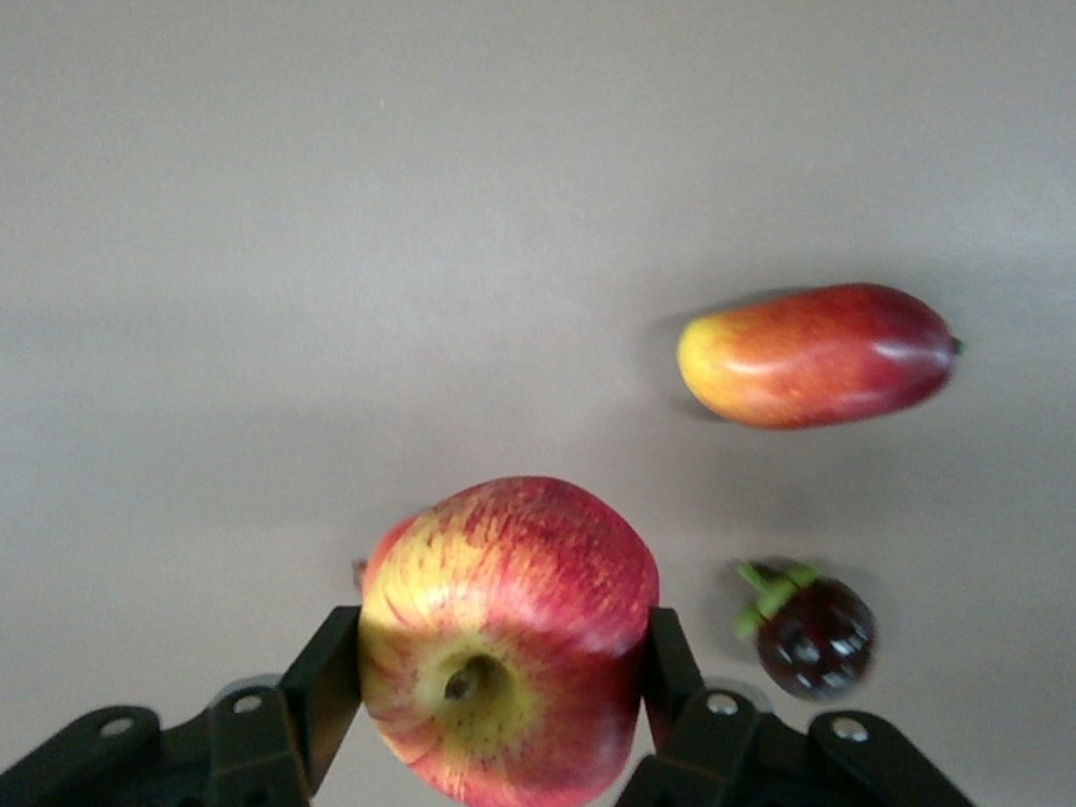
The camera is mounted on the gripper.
Would shifting the dark fruit near <809, 622> a little to the right in the picture bring it closer to the apple near <510, 597> there?
No

If this photo were rotated 180 degrees, would the dark fruit near <809, 622> end up to the left or right of the apple near <510, 597>?
Left

